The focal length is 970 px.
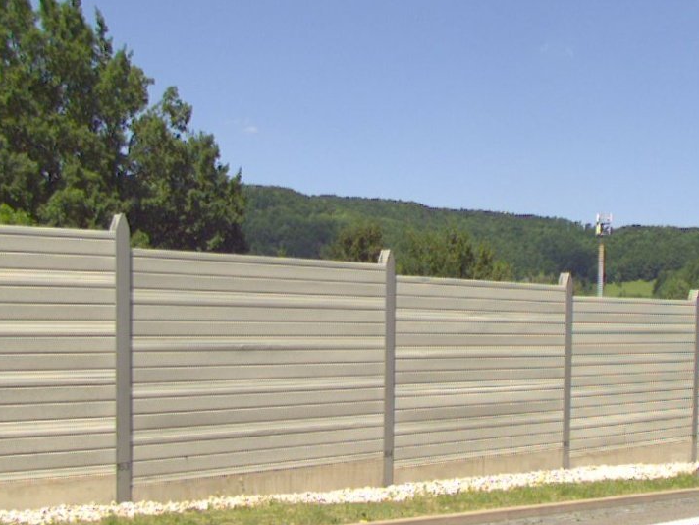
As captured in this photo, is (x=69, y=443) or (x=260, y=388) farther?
(x=260, y=388)

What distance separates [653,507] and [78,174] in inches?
1042

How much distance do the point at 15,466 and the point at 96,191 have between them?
25.1m

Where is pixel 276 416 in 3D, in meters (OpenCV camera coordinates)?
(-0.90, 1.82, 11.81)

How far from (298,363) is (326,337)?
21.5 inches

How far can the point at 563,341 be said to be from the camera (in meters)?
15.6

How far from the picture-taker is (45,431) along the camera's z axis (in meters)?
9.92

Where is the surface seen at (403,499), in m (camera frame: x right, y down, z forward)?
(0.64, 2.69, 11.28)

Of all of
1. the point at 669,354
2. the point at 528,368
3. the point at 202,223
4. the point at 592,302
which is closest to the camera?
the point at 528,368

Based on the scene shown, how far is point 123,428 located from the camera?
10.4 m

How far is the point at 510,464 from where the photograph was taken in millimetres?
14663

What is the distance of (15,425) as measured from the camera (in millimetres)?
9744

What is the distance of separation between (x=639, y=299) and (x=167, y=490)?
965 cm

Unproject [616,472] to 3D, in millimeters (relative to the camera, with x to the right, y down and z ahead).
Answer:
(4212, 3209, 15374)

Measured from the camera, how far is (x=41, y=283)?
9991 mm

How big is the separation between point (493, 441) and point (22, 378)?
7.34m

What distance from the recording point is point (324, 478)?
12.2m

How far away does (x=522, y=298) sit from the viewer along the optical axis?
49.1ft

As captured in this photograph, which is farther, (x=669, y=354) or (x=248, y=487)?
(x=669, y=354)

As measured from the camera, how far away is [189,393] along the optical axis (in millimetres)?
10976

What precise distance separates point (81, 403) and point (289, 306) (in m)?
2.93

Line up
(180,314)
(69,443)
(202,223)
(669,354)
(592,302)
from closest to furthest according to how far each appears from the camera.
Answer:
(69,443) → (180,314) → (592,302) → (669,354) → (202,223)
